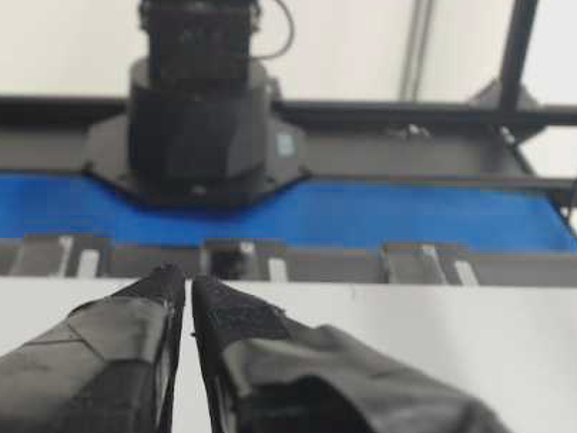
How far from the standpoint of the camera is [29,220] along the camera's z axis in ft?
2.347

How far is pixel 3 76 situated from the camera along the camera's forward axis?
1.569 metres

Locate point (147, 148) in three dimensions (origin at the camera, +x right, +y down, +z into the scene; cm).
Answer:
(-12.1, -5.8, 77.6)

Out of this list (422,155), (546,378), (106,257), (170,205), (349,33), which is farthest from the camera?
(349,33)

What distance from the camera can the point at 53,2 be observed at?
1.517 m

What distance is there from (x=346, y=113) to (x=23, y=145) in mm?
337

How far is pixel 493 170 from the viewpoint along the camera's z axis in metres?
0.891

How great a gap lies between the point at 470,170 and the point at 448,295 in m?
0.516

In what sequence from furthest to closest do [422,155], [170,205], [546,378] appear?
[422,155]
[170,205]
[546,378]

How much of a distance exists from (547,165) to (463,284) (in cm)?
140.8

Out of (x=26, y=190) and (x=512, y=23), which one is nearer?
(x=26, y=190)

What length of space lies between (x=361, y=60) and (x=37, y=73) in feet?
1.892

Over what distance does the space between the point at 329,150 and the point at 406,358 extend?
564 mm

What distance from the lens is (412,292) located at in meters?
0.388

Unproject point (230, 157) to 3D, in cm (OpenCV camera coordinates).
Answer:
(-5.0, -5.1, 78.0)

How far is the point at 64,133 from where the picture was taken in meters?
0.867

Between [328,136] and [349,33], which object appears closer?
[328,136]

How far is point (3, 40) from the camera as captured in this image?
1539 millimetres

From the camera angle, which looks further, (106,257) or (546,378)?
(106,257)

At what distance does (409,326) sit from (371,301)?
0.071 feet

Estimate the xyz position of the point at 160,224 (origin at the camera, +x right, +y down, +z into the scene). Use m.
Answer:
(-0.103, 0.006, 0.726)

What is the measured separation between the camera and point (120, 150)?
82.0 cm

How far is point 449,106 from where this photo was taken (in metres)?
0.994
